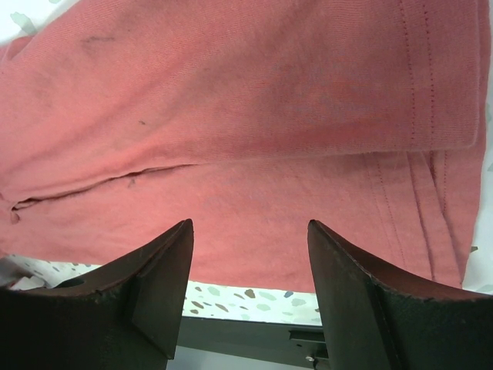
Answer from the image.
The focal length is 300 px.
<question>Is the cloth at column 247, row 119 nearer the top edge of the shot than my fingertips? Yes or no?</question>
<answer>yes</answer>
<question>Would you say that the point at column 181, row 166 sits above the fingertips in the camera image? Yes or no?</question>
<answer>yes</answer>
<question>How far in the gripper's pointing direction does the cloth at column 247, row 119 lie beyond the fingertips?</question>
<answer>49mm</answer>
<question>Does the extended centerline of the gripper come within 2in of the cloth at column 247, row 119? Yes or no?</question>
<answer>yes</answer>
